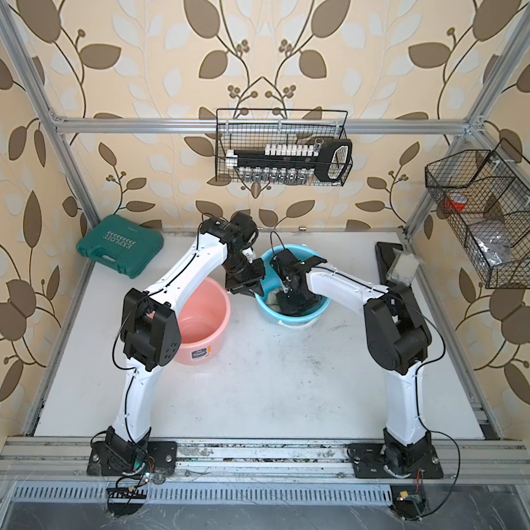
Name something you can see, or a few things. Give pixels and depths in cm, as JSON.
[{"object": "silver foil bag", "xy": [496, 248], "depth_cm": 73.5}, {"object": "green plastic tool case", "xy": [127, 244], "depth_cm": 111.6}, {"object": "black socket set holder", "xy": [273, 163], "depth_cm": 85.7}, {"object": "aluminium front rail", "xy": [19, 461], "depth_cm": 76.1}]
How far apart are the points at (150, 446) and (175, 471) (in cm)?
7.9
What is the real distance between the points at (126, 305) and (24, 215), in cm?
50.4
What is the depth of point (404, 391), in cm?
58.4
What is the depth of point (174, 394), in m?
0.865
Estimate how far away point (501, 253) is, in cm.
72.6
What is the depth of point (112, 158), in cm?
103.7
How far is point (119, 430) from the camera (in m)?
0.641
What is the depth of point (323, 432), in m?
0.802
